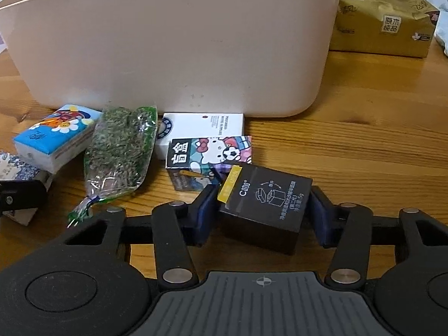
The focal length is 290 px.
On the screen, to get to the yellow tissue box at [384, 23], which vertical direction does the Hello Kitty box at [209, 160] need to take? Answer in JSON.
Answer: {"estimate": "up"}
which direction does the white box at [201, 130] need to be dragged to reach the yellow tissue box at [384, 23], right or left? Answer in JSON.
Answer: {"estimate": "right"}
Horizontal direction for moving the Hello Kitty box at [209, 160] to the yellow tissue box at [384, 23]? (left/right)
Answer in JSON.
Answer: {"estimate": "right"}
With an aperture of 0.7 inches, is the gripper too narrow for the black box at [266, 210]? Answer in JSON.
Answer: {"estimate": true}
